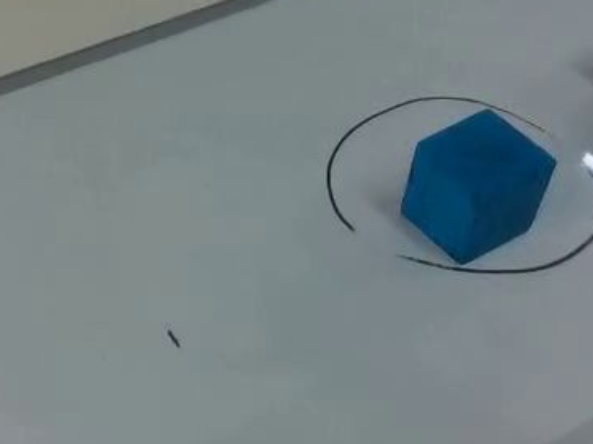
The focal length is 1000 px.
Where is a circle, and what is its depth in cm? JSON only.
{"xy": [368, 165], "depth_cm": 56.8}
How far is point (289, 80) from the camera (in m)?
0.62
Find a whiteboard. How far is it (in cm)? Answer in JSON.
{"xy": [224, 402], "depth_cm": 46.2}
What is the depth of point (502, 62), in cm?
63.0
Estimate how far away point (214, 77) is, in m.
0.63
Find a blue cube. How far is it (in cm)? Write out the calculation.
Position in the image: (478, 182)
Edges: (428, 237), (520, 132)
Apparent span = √((520 - 428)² + (237 - 132)²) = 140 px
Real span ≈ 6.8 cm
Depth = focal length · real span / apparent span = 1000 · 6.8 / 140 = 48.6 cm
